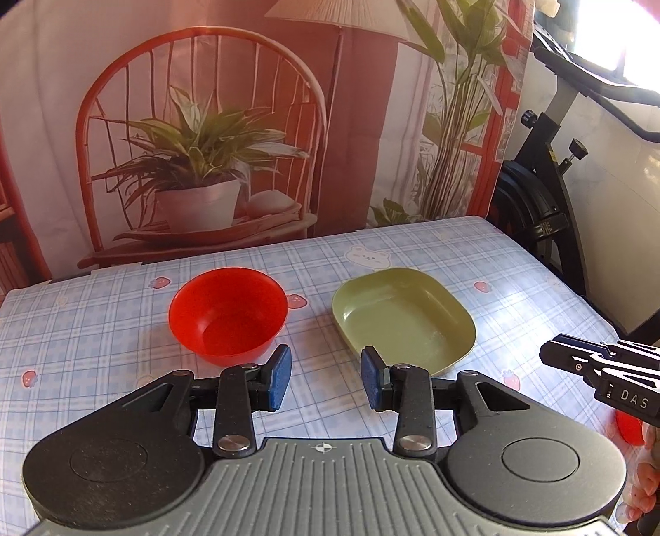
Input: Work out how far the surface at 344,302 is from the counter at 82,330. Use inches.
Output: 12 inches.
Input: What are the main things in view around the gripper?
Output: A red bowl, a green dish, a checked tablecloth, a printed backdrop, an exercise bike and a hand holding another gripper.
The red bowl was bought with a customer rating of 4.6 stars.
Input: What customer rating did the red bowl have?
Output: 4.6 stars
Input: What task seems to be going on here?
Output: Someone seems to be using hand-held grippers to handle dishes on a table.
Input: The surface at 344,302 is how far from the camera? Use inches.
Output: 12 inches.
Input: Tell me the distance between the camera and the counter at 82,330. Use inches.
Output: 10 inches.
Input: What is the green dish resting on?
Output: It is resting on a table covered with a checked cloth.
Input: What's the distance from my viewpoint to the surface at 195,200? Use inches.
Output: 16 inches.
